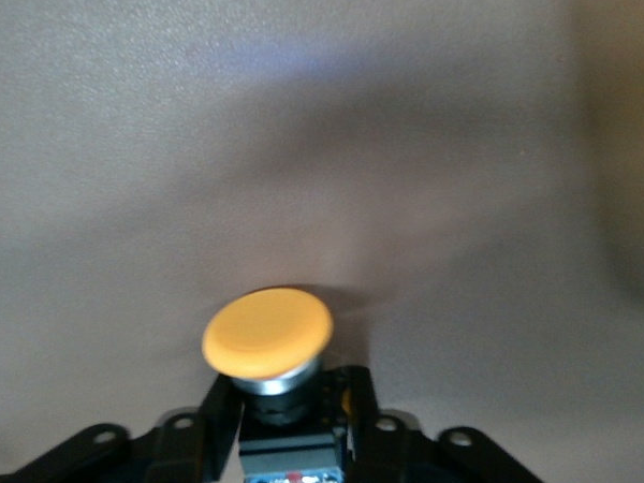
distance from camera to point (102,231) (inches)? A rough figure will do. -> Looks like 6 in.
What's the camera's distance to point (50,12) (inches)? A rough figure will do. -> It's 5 in away.
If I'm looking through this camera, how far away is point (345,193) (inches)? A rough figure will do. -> The depth is 5 in.
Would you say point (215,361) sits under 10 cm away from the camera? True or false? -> False
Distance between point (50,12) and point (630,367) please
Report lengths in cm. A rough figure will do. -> Around 23 cm.
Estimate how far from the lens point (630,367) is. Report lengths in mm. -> Its depth is about 155 mm.
